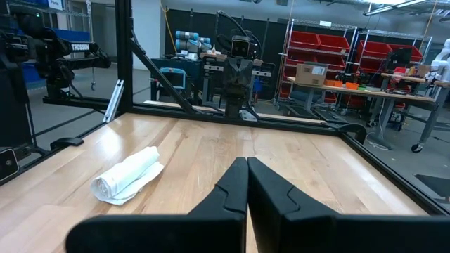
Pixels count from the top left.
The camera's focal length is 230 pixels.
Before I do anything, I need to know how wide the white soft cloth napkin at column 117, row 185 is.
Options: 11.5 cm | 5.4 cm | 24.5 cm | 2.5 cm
5.4 cm
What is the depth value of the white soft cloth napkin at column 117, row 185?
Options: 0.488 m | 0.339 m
0.339 m
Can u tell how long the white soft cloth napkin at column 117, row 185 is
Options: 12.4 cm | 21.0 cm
12.4 cm
